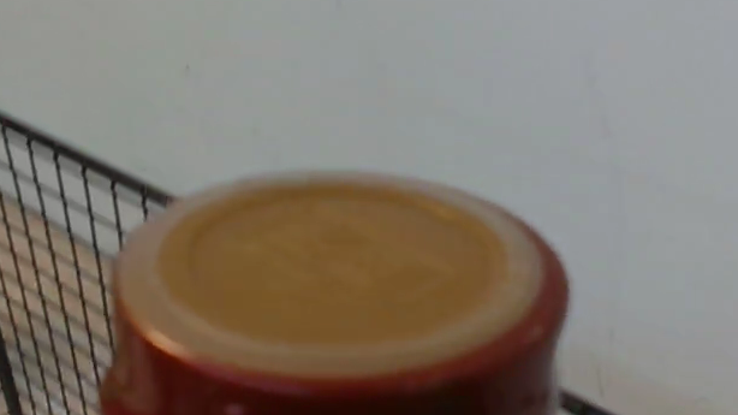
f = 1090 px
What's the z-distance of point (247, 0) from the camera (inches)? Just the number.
18.4

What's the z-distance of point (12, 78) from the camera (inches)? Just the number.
24.3

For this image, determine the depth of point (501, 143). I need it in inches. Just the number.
16.3

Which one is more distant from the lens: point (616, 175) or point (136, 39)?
point (136, 39)

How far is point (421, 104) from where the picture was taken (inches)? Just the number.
17.0

